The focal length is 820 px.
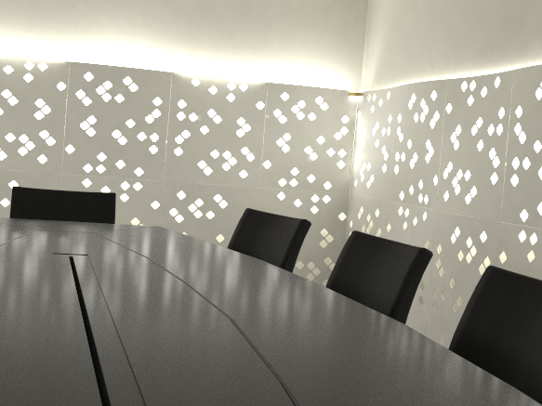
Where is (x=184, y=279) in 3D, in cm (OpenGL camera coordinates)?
(-20, -18, -194)

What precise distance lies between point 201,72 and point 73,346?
398 centimetres

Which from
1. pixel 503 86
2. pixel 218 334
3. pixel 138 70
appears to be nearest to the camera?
pixel 218 334

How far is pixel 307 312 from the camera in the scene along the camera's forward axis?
1.65 metres

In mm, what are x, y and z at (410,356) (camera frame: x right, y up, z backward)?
(225, -247, -1344)

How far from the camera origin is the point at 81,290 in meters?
1.70

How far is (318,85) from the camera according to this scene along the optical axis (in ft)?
17.3

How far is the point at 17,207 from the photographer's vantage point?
3.26 metres

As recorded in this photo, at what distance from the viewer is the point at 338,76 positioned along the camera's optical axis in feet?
17.4

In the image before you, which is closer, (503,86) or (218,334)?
(218,334)

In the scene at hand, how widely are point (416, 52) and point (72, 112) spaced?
6.55ft

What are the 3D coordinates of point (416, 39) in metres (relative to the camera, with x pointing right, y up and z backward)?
(0.82, 0.92, -4.59)

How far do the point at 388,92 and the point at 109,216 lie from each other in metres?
2.09

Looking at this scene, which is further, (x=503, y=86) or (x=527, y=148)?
(x=503, y=86)

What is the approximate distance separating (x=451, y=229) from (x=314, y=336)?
8.54 ft

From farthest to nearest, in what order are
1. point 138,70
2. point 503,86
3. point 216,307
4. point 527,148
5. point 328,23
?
point 328,23, point 138,70, point 503,86, point 527,148, point 216,307

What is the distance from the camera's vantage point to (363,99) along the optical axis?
5.15m

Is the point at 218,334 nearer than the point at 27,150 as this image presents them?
Yes

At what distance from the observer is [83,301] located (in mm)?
1616

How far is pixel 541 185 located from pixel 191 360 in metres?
2.41

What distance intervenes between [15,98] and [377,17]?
2269mm

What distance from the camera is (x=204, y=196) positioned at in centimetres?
498

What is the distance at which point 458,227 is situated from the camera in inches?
151
